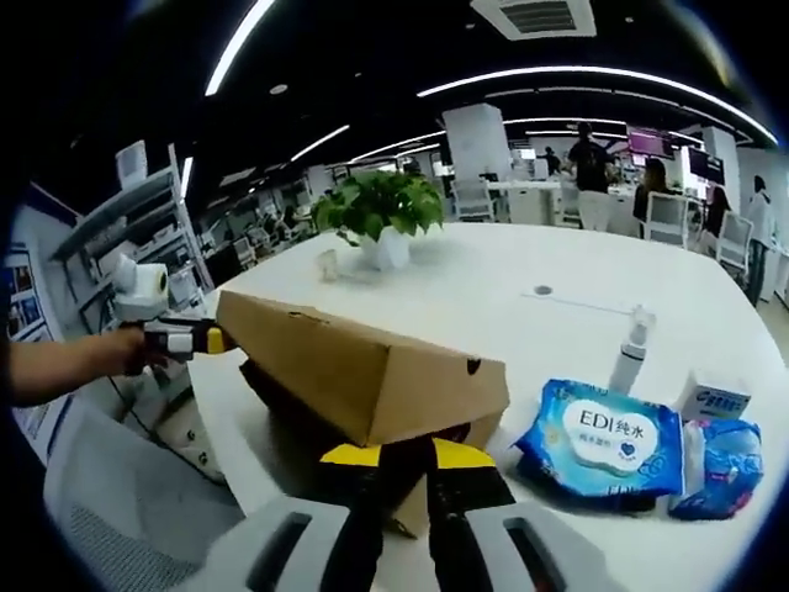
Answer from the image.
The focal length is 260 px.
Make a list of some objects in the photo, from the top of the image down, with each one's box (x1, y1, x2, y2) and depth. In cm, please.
green potted plant: [312, 171, 444, 270], 63.2 cm
white office chair: [451, 179, 494, 222], 303.0 cm
white office chair: [556, 184, 582, 228], 240.7 cm
white office chair: [578, 191, 611, 232], 200.1 cm
white office chair: [233, 238, 256, 269], 424.4 cm

